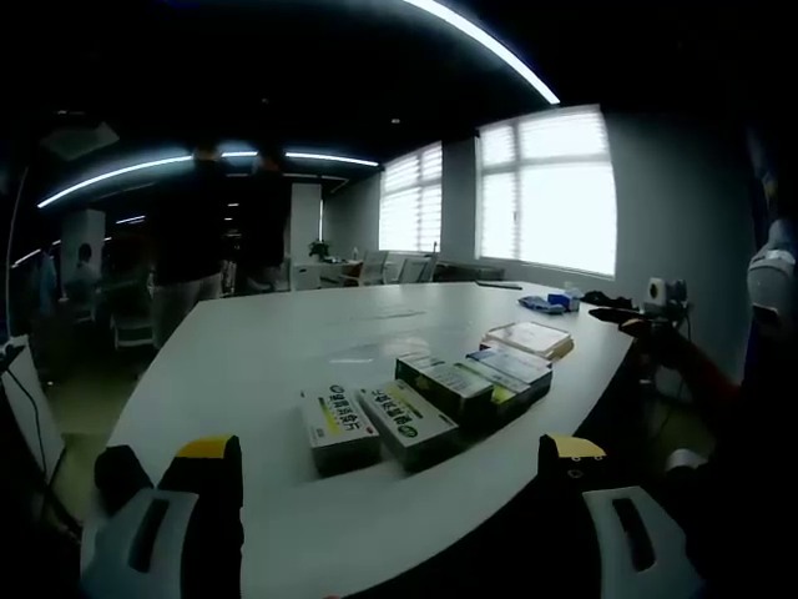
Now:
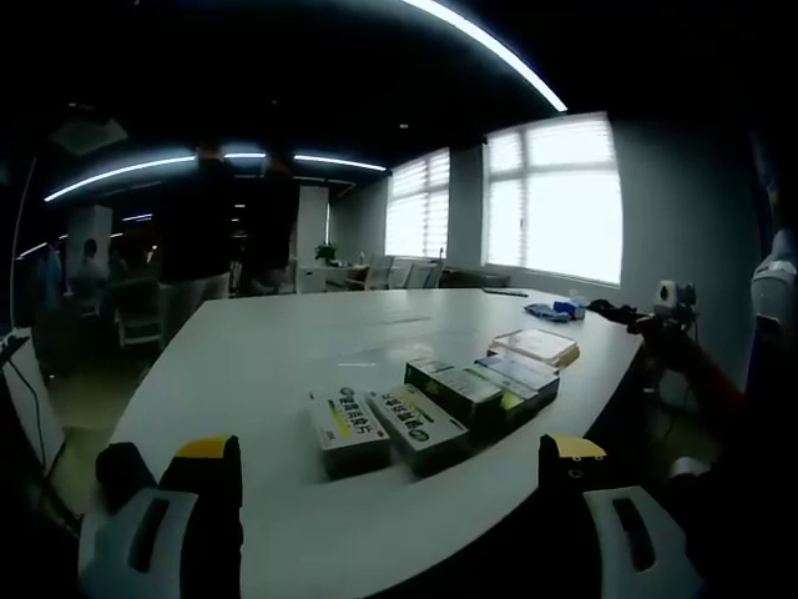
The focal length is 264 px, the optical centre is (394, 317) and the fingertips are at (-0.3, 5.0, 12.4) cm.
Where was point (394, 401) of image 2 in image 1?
[384, 397]
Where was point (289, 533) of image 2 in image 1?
[282, 530]
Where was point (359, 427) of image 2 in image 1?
[348, 424]
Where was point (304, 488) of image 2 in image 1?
[296, 486]
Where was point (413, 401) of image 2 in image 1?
[403, 397]
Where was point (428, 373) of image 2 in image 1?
[418, 369]
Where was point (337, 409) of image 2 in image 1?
[327, 407]
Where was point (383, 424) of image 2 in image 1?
[372, 421]
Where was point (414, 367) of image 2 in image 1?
[404, 363]
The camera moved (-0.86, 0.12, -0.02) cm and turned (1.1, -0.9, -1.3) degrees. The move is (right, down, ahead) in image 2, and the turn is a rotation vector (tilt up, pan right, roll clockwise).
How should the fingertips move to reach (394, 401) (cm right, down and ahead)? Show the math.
Same point in image 1: (384, 397)
Lens distortion: small
With the camera's turn undone = (384, 397) rotated by (-1.1, 0.9, 1.3) degrees = (386, 402)
Disparity in x = 386 - 394 = -8 px, too small to triangulate
Estimated depth: about 29.0 cm
Right of the camera: about 0.0 cm
Down from the camera: about 9.5 cm
From the fingertips = (right, down, depth) - fingertips = (0.0, 9.5, 29.0) - (-0.3, 5.0, 12.4) = (0.3, 4.5, 16.6) cm
Between the fingers? no
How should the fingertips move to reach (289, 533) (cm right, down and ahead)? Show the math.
Same point in image 1: (282, 530)
Lens distortion: too large to triangulate
Estimated depth: about 13.5 cm
Right of the camera: about -7.8 cm
Down from the camera: about 16.0 cm
From the fingertips = (right, down, depth) - fingertips = (-7.8, 16.0, 13.5) - (-0.3, 5.0, 12.4) = (-7.5, 11.0, 1.1) cm
Between the fingers? no
